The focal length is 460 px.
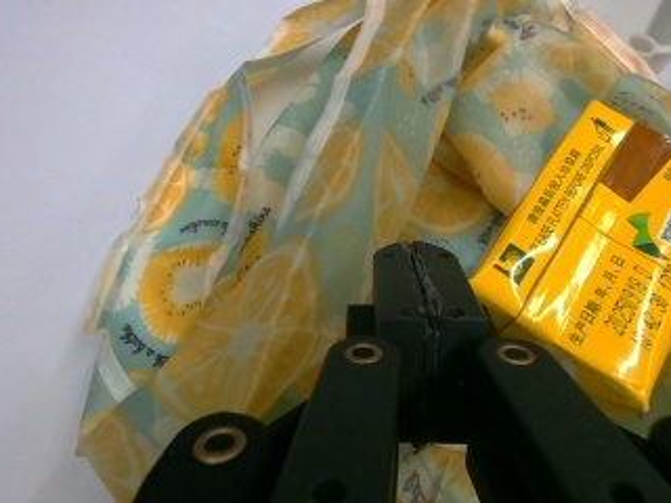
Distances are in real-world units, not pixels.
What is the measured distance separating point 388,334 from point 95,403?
0.396 ft

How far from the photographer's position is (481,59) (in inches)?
7.74

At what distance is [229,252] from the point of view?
18.3 cm

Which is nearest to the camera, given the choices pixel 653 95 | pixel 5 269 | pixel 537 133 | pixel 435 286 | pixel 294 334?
pixel 435 286

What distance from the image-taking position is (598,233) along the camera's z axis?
0.309 ft

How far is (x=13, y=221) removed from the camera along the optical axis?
0.22 m

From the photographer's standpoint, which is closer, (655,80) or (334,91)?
(334,91)

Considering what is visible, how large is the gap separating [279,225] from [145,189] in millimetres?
125

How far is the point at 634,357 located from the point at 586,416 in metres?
0.04

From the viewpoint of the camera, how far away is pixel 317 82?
7.99 inches

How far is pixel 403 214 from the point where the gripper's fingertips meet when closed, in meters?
0.05

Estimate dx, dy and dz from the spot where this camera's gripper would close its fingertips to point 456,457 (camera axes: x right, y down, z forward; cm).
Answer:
(1.3, 4.7, 0.5)

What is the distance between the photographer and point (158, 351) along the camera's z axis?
190mm

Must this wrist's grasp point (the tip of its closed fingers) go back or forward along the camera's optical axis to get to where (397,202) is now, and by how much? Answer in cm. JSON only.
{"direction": "forward", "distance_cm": 4.2}

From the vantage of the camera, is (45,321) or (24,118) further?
(24,118)

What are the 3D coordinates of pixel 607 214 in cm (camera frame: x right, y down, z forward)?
(6.0, -0.8, 9.5)

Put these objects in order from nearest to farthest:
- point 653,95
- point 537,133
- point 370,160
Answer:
point 370,160
point 653,95
point 537,133

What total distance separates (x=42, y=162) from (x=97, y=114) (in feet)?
0.12

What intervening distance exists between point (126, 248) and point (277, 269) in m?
0.12

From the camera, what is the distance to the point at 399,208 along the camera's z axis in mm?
156

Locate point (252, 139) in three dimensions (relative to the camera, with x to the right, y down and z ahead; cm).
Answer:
(-3.5, -4.9, 20.1)

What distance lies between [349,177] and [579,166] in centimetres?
5.8

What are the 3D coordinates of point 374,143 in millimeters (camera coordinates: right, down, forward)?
(11, -31, 132)

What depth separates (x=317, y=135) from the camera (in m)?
0.14

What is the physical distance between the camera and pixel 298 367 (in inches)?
4.44

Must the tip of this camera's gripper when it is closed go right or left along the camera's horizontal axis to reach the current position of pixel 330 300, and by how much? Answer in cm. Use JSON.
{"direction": "left", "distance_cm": 2.0}

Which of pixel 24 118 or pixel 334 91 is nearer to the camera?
pixel 334 91
